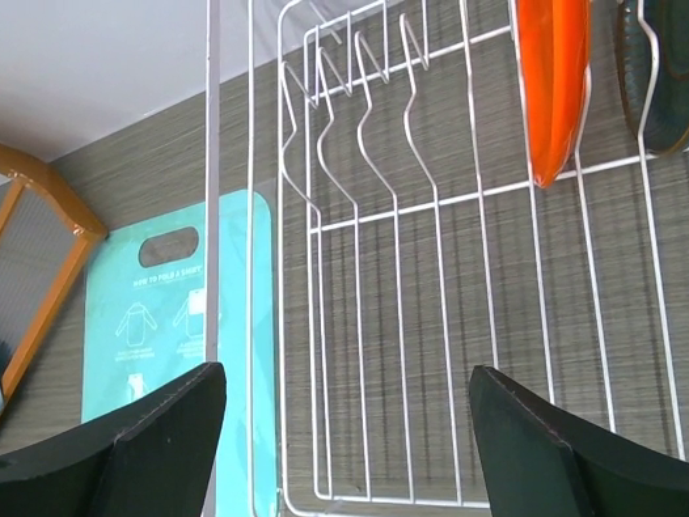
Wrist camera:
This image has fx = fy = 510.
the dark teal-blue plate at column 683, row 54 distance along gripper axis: 0.155 metres
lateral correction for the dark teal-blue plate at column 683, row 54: right
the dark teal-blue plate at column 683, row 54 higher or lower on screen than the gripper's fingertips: higher
